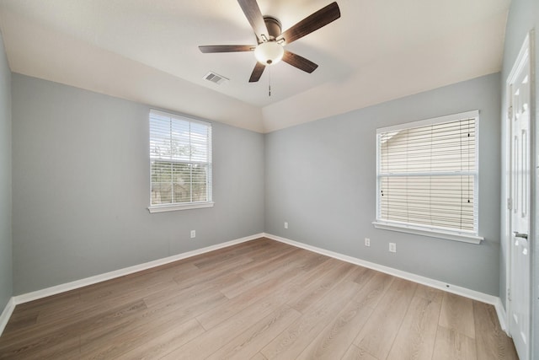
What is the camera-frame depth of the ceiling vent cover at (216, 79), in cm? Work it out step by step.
Edges: (207, 73), (228, 80)
Real span across the line of sight ≈ 31.2 cm
Span in the image = √((228 - 207)² + (80 - 73)²) = 22 px
Focal length ≈ 200 px
Depth = focal length · real span / span in the image = 200 · 31.2 / 22 = 283.6 cm
